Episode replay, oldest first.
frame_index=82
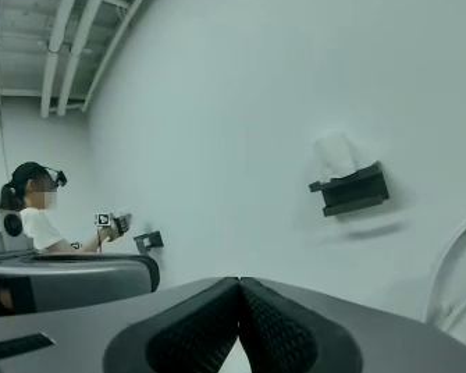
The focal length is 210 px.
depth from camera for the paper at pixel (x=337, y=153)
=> 44.5 centimetres
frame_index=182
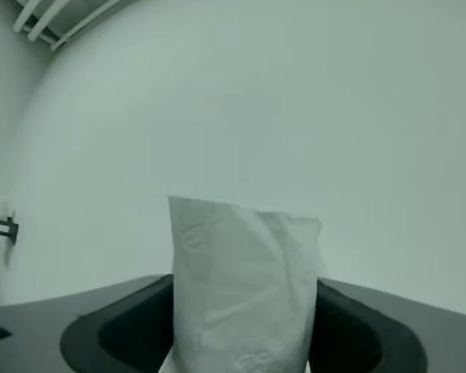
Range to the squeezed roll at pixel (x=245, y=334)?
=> 6.8 centimetres
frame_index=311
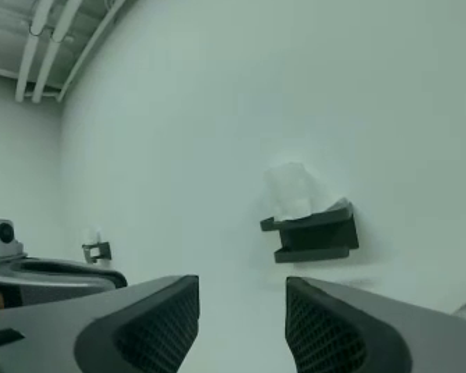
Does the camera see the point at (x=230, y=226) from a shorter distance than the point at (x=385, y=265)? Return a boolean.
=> False
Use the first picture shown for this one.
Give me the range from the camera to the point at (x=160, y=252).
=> 122.0 centimetres
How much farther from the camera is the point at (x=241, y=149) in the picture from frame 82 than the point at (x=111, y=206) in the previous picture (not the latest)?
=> 27.9 centimetres
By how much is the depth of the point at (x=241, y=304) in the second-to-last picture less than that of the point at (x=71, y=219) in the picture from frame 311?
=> 138.1 centimetres
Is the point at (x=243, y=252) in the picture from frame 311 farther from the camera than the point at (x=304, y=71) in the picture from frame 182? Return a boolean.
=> True
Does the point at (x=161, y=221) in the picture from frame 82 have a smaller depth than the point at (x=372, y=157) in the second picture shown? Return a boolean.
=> False
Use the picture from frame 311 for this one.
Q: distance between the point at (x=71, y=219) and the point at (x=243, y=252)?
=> 160.4 centimetres
